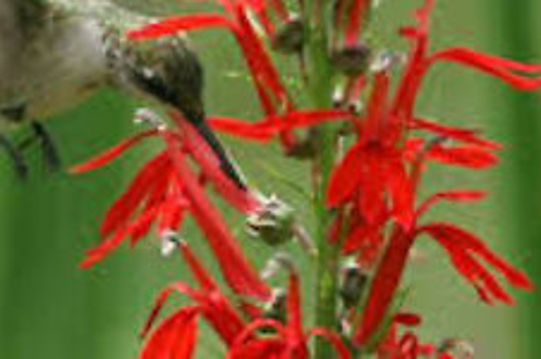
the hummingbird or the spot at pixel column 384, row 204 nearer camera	the spot at pixel column 384, row 204
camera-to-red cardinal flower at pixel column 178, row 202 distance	0.512 meters
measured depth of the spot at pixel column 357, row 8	0.505 meters
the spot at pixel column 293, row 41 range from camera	0.503 meters
